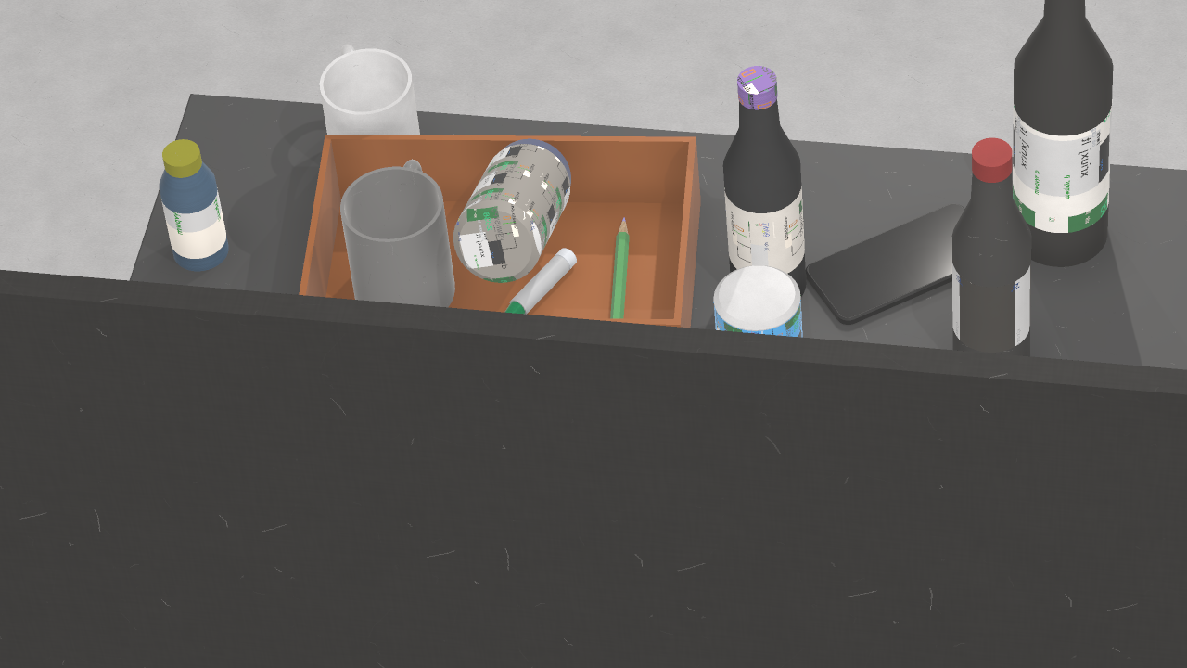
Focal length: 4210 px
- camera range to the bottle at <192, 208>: 3.36 m
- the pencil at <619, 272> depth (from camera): 3.36 m
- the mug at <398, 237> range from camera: 3.39 m
